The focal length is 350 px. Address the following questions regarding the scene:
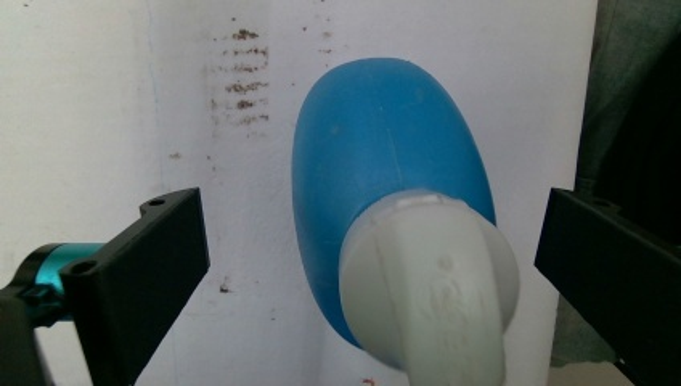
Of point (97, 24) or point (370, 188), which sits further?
point (97, 24)

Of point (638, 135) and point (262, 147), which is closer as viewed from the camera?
point (262, 147)

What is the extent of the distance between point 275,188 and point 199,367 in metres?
0.150

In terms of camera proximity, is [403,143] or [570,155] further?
[570,155]

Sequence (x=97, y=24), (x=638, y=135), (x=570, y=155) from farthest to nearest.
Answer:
1. (x=638, y=135)
2. (x=570, y=155)
3. (x=97, y=24)

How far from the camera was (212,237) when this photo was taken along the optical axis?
24.7 cm

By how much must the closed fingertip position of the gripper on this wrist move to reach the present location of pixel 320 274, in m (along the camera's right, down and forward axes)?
(-0.015, 0.017, -0.029)

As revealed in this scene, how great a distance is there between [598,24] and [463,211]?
13.97 inches

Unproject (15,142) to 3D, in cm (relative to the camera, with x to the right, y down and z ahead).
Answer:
(-21.7, -3.4, 23.1)

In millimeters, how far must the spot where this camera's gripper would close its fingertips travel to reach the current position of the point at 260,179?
146

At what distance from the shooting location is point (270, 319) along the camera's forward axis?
0.259 meters

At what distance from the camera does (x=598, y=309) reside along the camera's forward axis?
0.260 feet

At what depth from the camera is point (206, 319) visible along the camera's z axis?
10.11 inches

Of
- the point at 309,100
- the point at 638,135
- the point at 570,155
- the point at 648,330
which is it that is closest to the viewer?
the point at 648,330

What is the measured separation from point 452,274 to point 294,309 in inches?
8.76

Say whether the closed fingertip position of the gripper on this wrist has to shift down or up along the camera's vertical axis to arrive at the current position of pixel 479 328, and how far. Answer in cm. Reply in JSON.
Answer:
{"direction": "down", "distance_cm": 1.9}

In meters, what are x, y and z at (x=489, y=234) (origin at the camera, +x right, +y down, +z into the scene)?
(0.026, 0.007, 0.060)

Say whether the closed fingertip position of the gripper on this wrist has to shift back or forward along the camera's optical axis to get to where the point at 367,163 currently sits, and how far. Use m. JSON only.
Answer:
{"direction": "back", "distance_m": 0.036}

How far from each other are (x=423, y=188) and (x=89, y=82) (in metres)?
0.250

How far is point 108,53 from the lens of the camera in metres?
0.224

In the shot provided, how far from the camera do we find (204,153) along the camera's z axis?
23.7 centimetres

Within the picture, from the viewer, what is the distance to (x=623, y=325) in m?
0.073

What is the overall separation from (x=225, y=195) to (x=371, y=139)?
0.611 feet

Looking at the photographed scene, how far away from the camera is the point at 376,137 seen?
0.078 meters

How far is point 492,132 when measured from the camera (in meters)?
0.242

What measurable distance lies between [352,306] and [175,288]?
0.047 metres

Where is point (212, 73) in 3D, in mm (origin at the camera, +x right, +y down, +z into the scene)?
(-84, -79, 228)
